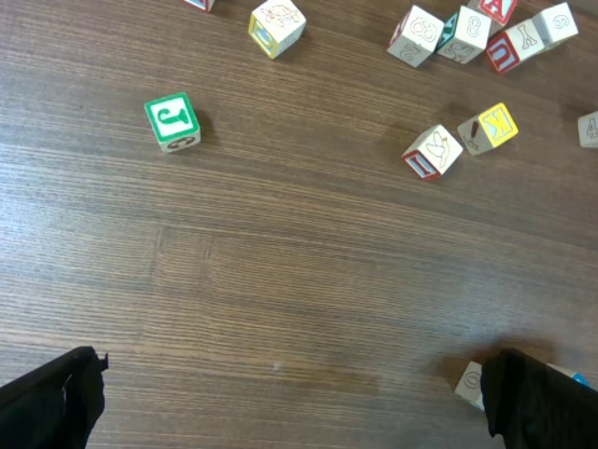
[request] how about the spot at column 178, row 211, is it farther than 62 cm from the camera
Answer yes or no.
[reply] No.
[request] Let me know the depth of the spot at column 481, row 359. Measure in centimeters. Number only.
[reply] 34.7
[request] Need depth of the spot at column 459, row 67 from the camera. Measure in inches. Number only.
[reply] 14.4
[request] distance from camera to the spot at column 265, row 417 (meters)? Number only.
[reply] 0.305
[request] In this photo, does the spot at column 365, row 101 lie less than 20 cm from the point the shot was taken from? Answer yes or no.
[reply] No.
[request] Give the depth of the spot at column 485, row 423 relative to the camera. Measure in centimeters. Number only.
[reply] 34.3
